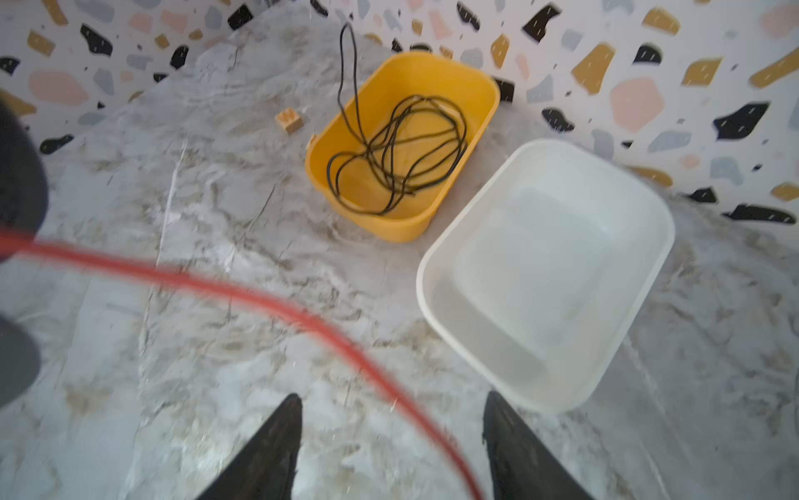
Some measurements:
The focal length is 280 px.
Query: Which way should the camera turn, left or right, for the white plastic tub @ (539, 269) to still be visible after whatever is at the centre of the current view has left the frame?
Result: right
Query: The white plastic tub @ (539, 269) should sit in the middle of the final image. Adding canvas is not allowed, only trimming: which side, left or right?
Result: left
